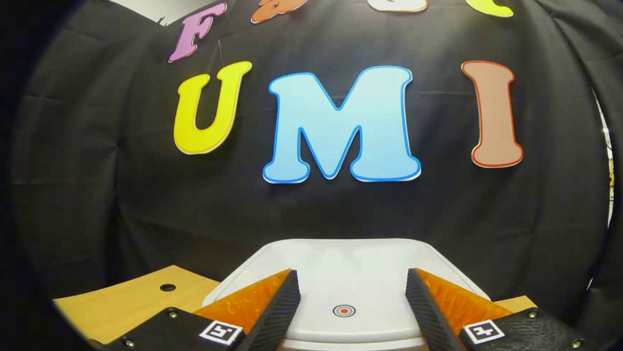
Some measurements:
pixel (286, 55) or pixel (347, 340) nearer to camera pixel (347, 340)
Determine the distance from pixel (435, 334) to pixel (447, 239). Answer in m. 0.458
Compute the depth of pixel (209, 232) in camera coordinates. Answer in m. 0.615
Which one is closer up, pixel (431, 135) or pixel (435, 334)? pixel (435, 334)
the depth at pixel (447, 239), in m? 0.439
Checking: how far is pixel (285, 166) from my camera right now, in m? 0.511
I'd like to know the distance between pixel (286, 55) and pixel (347, 340). Answer in m. 0.656
